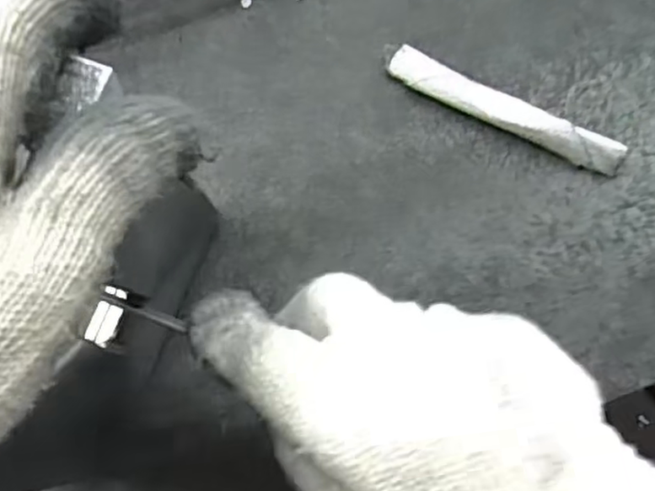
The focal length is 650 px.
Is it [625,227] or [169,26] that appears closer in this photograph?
[625,227]

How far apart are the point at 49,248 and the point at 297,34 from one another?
22.1 cm

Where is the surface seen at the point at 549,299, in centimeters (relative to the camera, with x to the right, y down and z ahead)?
(10.3, 2.5, 29.9)

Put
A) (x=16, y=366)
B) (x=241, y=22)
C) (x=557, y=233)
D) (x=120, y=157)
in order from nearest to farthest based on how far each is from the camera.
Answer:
(x=16, y=366), (x=120, y=157), (x=557, y=233), (x=241, y=22)

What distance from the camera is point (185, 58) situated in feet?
1.104

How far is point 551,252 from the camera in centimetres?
30.3

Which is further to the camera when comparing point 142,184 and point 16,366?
point 142,184

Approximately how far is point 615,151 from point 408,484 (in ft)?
0.675

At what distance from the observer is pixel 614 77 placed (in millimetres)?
322

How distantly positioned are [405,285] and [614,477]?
131 millimetres

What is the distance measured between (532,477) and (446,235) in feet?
0.492

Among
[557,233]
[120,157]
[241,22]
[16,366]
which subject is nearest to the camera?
[16,366]

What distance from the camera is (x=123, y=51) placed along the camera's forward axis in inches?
13.47

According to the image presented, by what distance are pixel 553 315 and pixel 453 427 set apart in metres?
0.149

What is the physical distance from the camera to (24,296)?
0.463ft

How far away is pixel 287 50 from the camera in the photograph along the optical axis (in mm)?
332

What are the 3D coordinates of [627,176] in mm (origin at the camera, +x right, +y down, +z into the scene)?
(144, -33, 309)

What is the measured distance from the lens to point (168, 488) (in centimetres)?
28.7

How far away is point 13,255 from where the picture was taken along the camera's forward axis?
14.2 cm

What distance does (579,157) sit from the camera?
306 mm

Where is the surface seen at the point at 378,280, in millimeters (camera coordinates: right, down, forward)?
(24, 16, 303)

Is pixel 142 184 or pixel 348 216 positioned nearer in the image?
pixel 142 184

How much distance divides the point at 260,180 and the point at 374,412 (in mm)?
169
